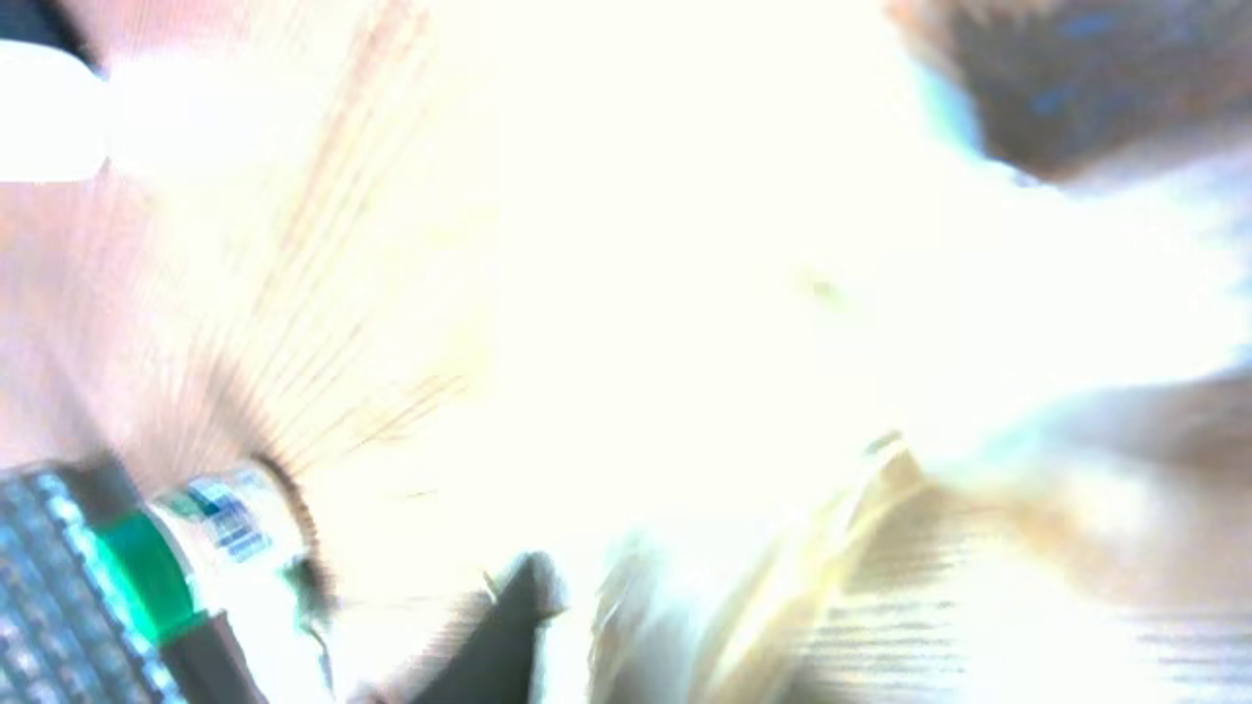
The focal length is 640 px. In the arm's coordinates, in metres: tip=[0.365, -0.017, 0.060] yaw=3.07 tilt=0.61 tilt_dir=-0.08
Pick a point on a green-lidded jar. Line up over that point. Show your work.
Green-lidded jar: pixel (210, 538)
Spot straight below the gripper: (788, 404)
Error right in the image ≈ -0.273 m
Error up in the image ≈ -0.150 m
Image right, in the arm's axes = (cos(yaw), sin(yaw)) = (cos(3.07), sin(3.07)) = (-0.997, 0.072)
Image up, in the arm's axes = (-sin(yaw), cos(yaw)) = (-0.072, -0.997)
Move = error right · image right + error up · image up = -0.273 · (-0.997, 0.072) + (-0.150) · (-0.072, -0.997) = (0.283, 0.130) m
Target = tip + move = (0.365, -0.017) + (0.283, 0.130) = (0.648, 0.113) m
Length of the move = √(0.283² + 0.130²) = 0.311 m
Lined up already (within 0.02 m)? 0.311 ≥ 0.02, so no
